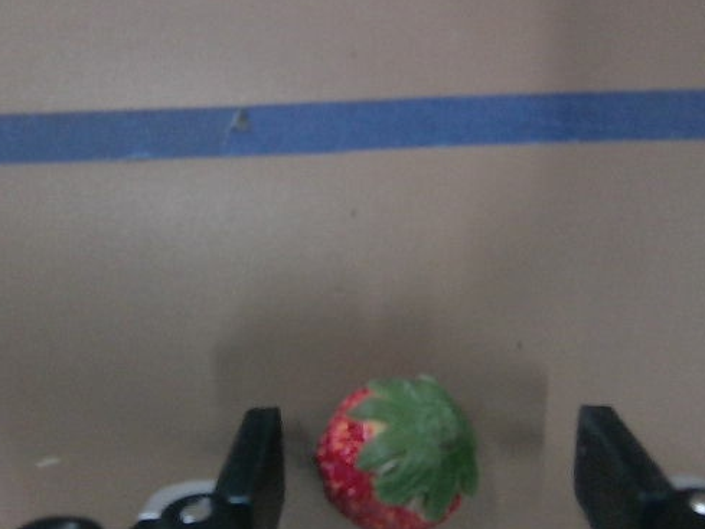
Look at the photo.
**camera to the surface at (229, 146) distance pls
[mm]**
139 mm

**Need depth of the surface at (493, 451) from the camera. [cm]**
15.5 cm

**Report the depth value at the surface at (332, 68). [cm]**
13.4 cm

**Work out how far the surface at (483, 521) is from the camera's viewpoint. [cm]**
15.9 cm

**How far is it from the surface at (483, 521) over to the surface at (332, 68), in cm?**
10.9 cm

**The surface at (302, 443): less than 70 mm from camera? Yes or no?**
no

